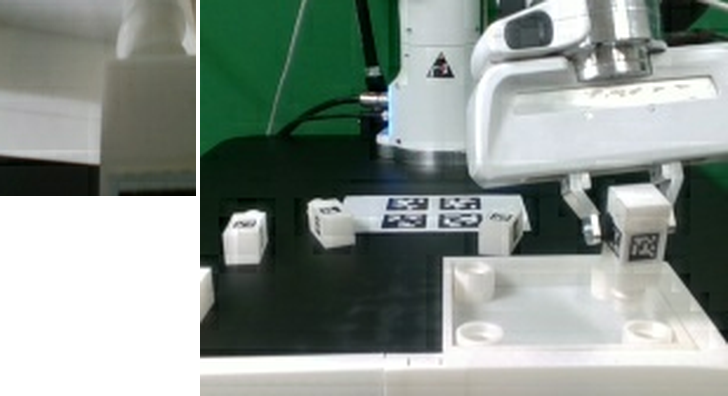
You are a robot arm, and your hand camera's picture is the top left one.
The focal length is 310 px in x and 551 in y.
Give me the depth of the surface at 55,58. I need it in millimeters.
160 mm
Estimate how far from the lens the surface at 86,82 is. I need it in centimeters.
15.6 cm
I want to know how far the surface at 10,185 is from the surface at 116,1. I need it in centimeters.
11.8 cm
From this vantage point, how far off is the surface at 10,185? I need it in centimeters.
22.9 cm
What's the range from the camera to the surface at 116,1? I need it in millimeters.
154 mm
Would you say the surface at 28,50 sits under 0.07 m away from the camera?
No
